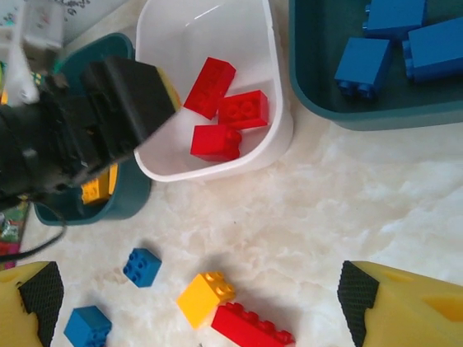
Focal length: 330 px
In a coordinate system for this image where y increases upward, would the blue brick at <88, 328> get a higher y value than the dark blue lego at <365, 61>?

No

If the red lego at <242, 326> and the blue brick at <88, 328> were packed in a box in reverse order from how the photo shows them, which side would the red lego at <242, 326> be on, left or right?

Left

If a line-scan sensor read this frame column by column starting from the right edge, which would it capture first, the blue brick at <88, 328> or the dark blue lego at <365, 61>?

The dark blue lego

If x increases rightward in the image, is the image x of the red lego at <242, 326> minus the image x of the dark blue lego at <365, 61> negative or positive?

Negative

